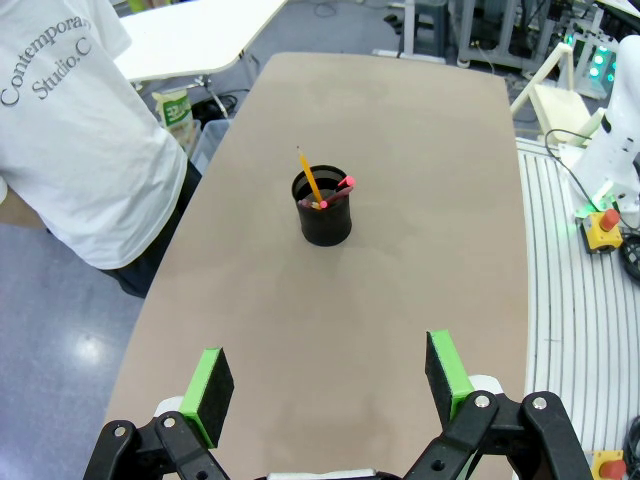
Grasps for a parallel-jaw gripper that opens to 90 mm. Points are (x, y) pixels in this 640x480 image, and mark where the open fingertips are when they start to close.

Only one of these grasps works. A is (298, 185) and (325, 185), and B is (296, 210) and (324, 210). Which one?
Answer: A

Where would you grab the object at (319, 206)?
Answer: [[300, 189], [357, 192]]

